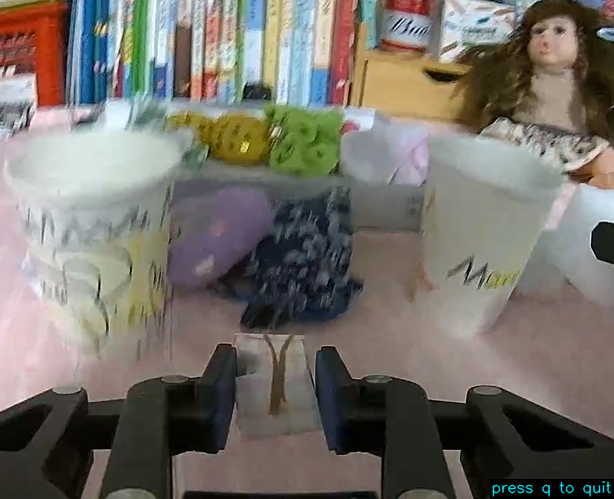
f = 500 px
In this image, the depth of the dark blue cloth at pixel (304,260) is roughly 24.9 cm.
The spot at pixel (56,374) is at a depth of 19.6 cm.
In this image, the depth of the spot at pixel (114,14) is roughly 51.3 cm.
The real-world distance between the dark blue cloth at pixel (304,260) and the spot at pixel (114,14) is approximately 44.8 cm.
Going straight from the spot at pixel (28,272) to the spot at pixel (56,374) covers 8.7 cm.
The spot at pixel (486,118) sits 55.8 cm from the camera.
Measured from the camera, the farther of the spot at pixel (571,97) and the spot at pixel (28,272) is the spot at pixel (571,97).
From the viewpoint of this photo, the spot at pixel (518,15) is 62.6 cm away.
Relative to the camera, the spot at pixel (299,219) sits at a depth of 26.9 cm.
